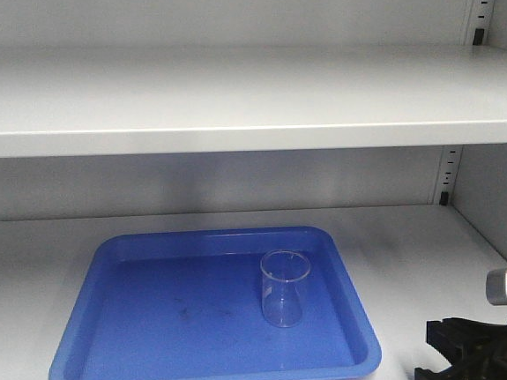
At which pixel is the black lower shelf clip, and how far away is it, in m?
(444, 195), 0.780 m
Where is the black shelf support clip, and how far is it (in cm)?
(480, 33), 65.8 cm
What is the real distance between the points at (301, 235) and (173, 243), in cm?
18.7
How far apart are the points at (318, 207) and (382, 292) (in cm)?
22.9
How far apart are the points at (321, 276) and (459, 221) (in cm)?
29.9
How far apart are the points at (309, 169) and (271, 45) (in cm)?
21.7
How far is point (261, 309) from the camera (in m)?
0.54
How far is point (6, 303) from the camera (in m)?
0.55
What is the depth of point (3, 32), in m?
0.61
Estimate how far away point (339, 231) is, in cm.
70.1
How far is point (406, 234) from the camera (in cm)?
70.1
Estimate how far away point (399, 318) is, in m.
0.53
